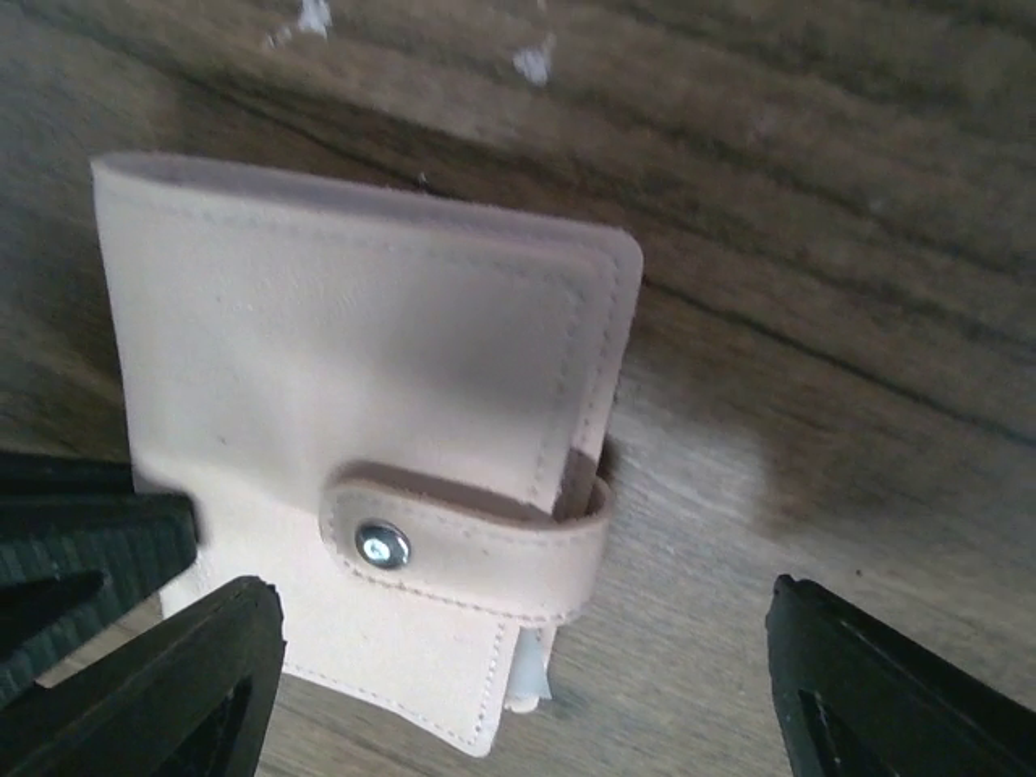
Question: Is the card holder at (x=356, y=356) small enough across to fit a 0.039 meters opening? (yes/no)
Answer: No

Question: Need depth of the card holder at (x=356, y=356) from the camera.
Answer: 9.1 centimeters

